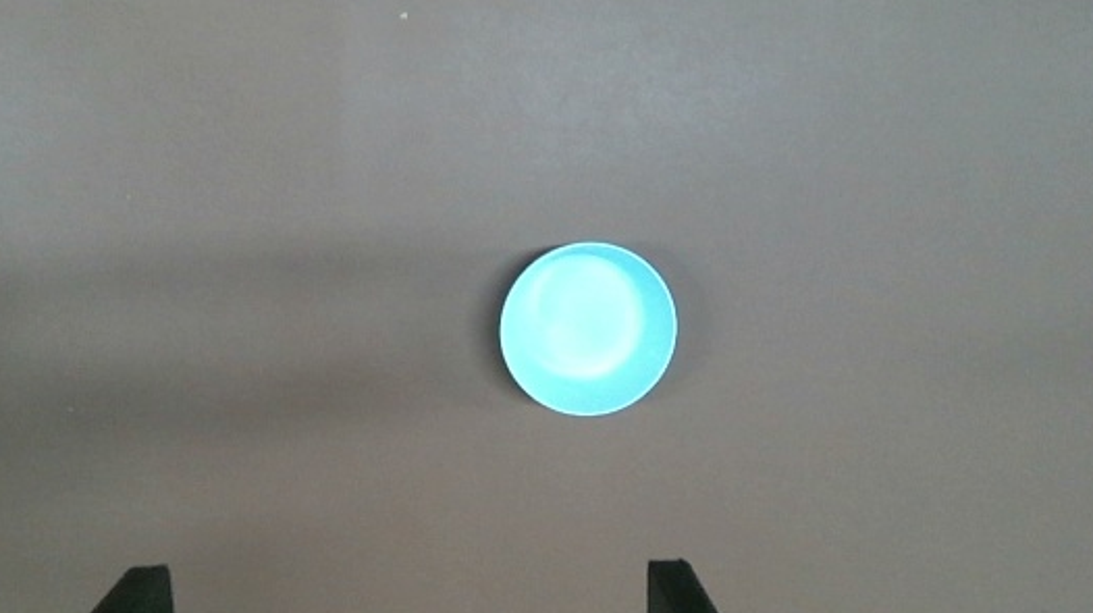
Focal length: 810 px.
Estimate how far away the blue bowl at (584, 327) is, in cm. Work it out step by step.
Real span ≈ 12.2 cm
Opposite edges: (499, 328), (678, 328)
Span in the image = 678 − 499 = 179 px
Distance from the camera = focal length × real span ÷ span in the image = 810 × 12.2 ÷ 179 = 55.2 cm
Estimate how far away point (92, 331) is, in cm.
58.8
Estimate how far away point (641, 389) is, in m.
0.561
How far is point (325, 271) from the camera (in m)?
0.581
